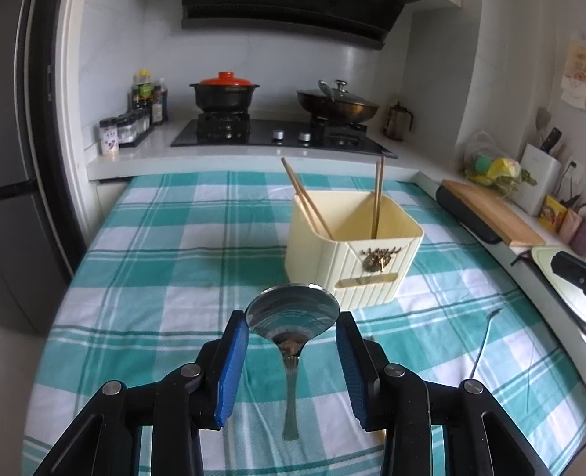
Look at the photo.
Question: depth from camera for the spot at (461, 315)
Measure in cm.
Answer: approx. 38.4 cm

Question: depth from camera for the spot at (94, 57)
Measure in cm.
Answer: approx. 49.8 cm

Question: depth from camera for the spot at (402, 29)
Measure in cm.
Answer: approx. 99.9 cm

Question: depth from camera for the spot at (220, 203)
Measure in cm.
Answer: approx. 58.1 cm

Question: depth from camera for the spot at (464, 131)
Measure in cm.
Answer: approx. 85.5 cm

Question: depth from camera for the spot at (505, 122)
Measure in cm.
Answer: approx. 76.5 cm

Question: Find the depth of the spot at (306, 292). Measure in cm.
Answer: approx. 13.4 cm

